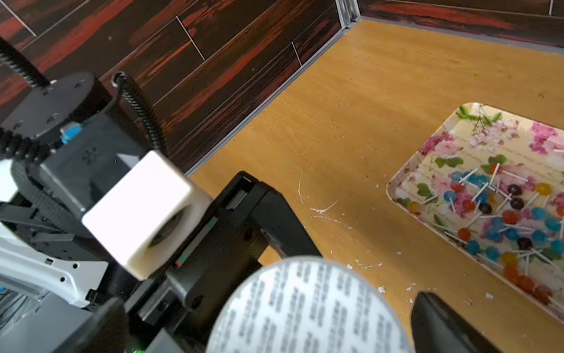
The scene depth at the flowered tray at (406, 172) is 49 cm.
Along the camera's viewing axis, the lid at (309, 335) is 8 cm out.
The distance between the lens and pixel (119, 18) is 55 cm.
Along the camera's viewing axis, pixel (373, 234) is 47 cm out.
In the real scene, the lid at (309, 335) and the flowered tray at (406, 172) are separated by 45 cm, point to point.
The distance separating pixel (495, 34) and pixel (166, 80) is roughly 68 cm.
